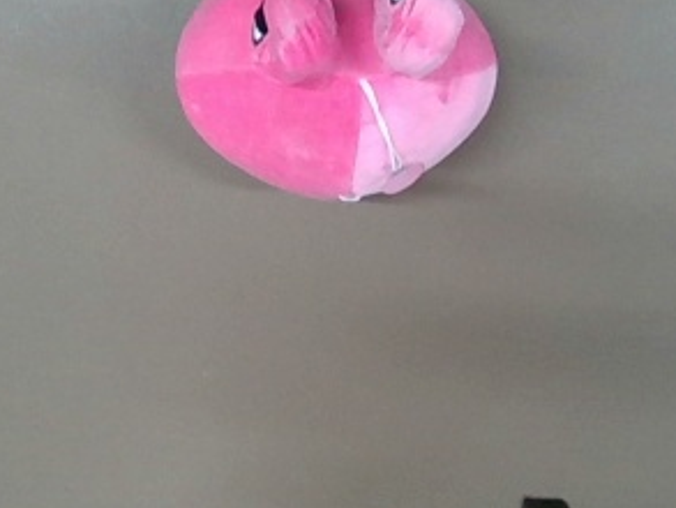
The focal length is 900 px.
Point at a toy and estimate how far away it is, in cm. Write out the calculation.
Position in the image: (338, 70)
Edges: (176, 76), (494, 76)
Apparent span = 494 - 176 = 318 px
Real span ≈ 18.2 cm
Depth = focal length × real span / apparent span = 900 × 18.2 / 318 = 51.5 cm
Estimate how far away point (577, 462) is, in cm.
65.6
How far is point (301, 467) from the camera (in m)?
0.660
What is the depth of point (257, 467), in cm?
66.0
